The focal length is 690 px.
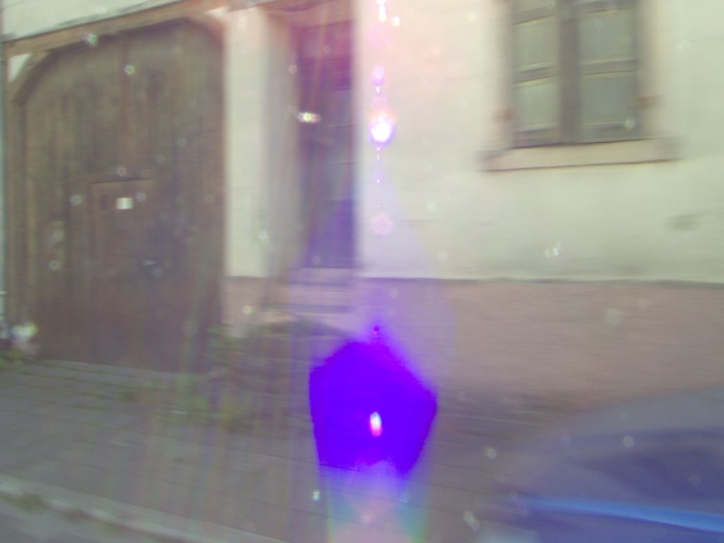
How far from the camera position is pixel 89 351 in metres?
7.56

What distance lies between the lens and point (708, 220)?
179 inches

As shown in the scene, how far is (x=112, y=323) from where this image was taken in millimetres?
7420

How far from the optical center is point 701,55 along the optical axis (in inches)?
177

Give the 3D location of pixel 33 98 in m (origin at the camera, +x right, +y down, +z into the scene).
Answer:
(-3.69, -1.87, 7.73)

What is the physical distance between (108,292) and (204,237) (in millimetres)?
1422

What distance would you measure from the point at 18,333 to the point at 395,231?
15.9ft

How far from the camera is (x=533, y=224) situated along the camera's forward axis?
5.06 m

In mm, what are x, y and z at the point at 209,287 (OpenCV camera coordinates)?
(-1486, 144, 6762)

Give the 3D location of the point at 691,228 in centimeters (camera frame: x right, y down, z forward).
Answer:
(222, -28, 461)

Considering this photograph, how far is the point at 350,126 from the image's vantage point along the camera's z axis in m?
6.45

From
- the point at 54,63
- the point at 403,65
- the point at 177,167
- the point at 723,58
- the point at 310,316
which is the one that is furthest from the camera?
the point at 54,63

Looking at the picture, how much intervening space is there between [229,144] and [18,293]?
339cm

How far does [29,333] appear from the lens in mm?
7960

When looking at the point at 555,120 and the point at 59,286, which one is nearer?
the point at 555,120

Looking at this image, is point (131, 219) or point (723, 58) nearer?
point (723, 58)

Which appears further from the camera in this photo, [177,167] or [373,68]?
[177,167]

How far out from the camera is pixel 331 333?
577 cm

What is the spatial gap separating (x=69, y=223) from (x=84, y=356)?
1409 mm

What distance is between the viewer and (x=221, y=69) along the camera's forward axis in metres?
6.59

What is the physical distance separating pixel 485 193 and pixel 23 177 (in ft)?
17.9

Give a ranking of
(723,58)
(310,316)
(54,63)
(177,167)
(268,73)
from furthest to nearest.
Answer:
(54,63), (177,167), (268,73), (310,316), (723,58)

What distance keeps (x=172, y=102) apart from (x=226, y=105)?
64 cm
